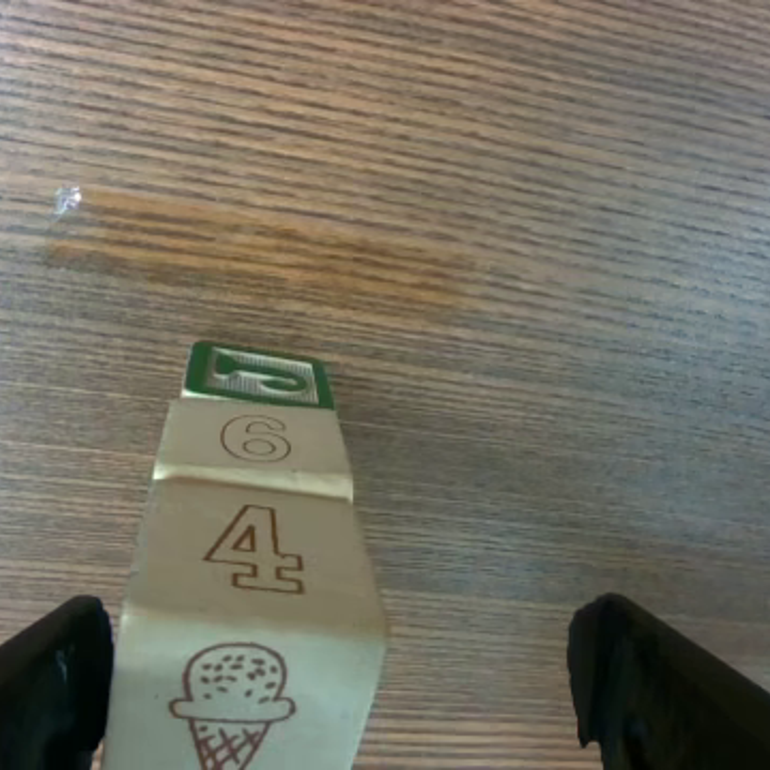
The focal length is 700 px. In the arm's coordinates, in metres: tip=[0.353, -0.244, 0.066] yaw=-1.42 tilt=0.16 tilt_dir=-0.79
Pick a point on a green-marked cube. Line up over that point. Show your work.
Green-marked cube: at (236, 373)
Going straight down, the gripper lands at: (349, 632)
Error right in the image ≈ -0.016 m
Error up in the image ≈ 0.017 m
Image right, in the arm's axes = (cos(yaw), sin(yaw)) = (cos(-1.42), sin(-1.42)) = (0.150, -0.989)
Image up, in the arm's axes = (-sin(yaw), cos(yaw)) = (0.989, 0.150)
Move = error right × image right + error up × image up = -0.016 × (0.150, -0.989) + 0.017 × (0.989, 0.150) = (0.014, 0.018) m
New position = tip + move = (0.353, -0.244) + (0.014, 0.018) = (0.367, -0.226) m
Distance to move = √(0.014² + 0.018²) = 0.023 m
Lined up before the move (within 0.02 m)? 0.023 ≥ 0.02, so no
